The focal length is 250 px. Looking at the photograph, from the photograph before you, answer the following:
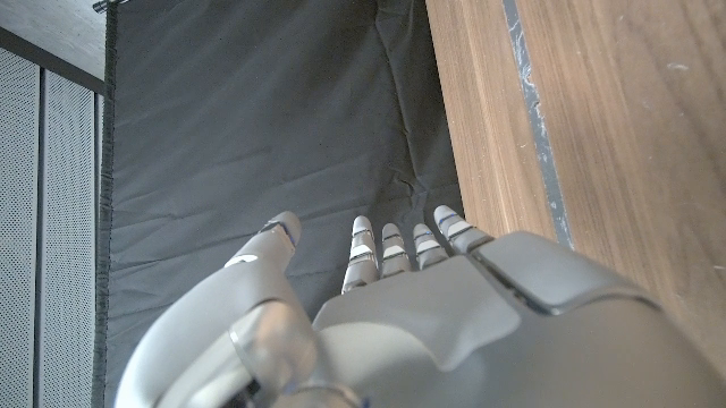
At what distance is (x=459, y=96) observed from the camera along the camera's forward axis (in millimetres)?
396

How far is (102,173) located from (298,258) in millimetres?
588

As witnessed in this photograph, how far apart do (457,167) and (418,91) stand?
175 millimetres

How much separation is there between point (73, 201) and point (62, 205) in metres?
0.035

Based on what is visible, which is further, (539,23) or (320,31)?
(320,31)

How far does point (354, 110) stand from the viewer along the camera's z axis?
541mm

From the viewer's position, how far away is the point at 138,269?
58.7 centimetres

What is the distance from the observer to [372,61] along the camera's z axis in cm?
55.1

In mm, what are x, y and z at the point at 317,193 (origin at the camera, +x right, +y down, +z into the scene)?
(-85, -34, 528)

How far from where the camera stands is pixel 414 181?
494mm

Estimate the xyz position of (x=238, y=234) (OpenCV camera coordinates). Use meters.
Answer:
(-0.259, 0.047, 0.550)

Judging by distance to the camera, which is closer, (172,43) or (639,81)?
(639,81)

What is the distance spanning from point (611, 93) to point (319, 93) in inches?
20.15

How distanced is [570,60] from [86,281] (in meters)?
1.661

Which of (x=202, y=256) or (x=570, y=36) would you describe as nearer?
(x=570, y=36)

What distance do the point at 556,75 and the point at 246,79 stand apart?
62.5 cm

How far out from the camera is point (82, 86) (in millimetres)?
1155

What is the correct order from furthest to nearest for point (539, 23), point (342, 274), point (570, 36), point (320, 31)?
point (320, 31) → point (342, 274) → point (539, 23) → point (570, 36)

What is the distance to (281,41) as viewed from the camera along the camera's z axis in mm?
605

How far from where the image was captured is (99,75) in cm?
121.0

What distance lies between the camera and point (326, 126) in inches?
21.59

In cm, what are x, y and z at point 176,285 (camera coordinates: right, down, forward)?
(-40.3, 15.2, 56.1)

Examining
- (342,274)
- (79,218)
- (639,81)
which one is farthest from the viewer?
(79,218)
